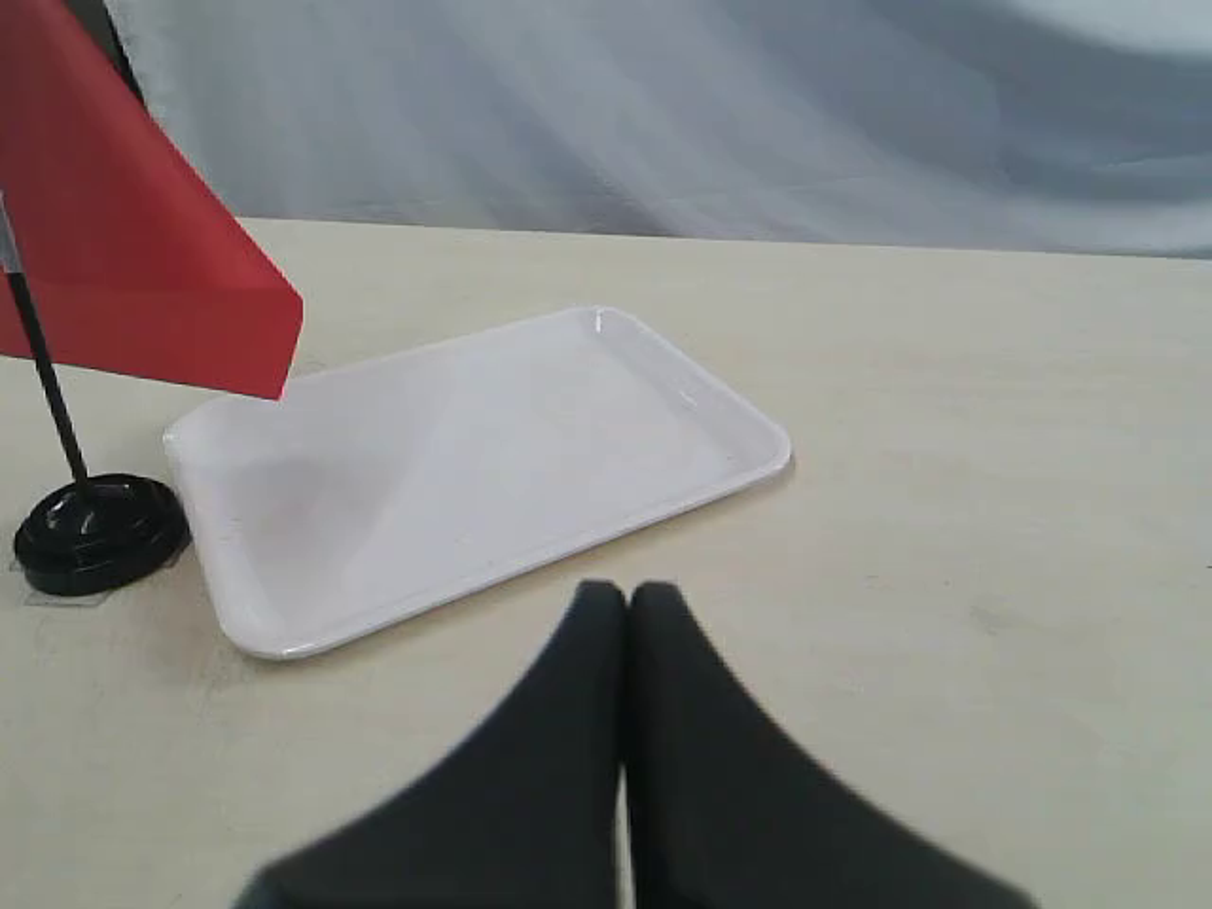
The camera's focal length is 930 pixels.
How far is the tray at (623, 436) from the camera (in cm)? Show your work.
Physical span: about 26.4 cm
Edges: (197, 547), (723, 384)
Span in pixels = sqrt((723 - 197)^2 + (547 - 384)^2) = 551 px
Depth = focal length * physical span / span in pixels = 930 * 26.4 / 551 = 44.6 cm
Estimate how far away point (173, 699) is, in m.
0.34
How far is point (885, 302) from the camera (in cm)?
59.4
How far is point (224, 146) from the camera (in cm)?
130.1
